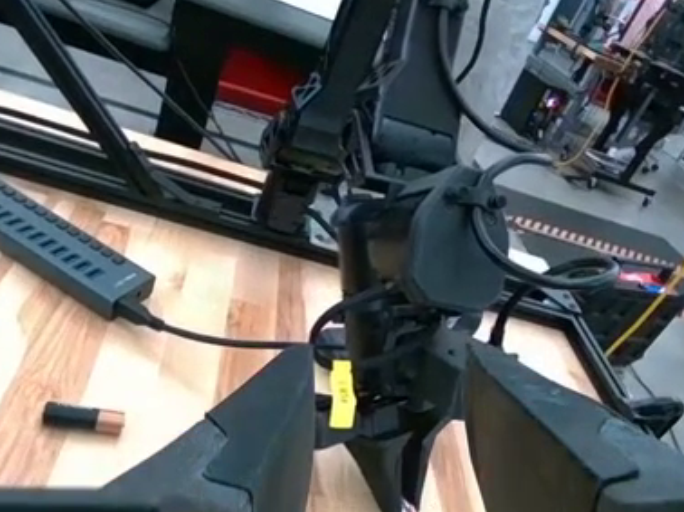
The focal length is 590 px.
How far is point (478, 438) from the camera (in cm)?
9.2
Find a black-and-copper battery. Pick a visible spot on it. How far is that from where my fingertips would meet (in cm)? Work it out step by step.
Where the fingertips would meet: pixel (386, 371), depth: about 10.9 cm
Black-and-copper battery: pixel (64, 415), depth: about 36.8 cm
Ahead = object depth - fingertip depth = 36.8 - 10.9 = 25.9 cm
Right of the fingertips: about -17.9 cm
Down from the fingertips: about 7.3 cm
Total distance = sqrt(ahead^2 + right^2 + down^2) = sqrt(25.9^2 + (-17.9)^2 + 7.3^2) = 32.3 cm
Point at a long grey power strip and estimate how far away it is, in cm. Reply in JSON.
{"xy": [89, 270], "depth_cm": 46.5}
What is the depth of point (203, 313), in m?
0.51
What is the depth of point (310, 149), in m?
0.55
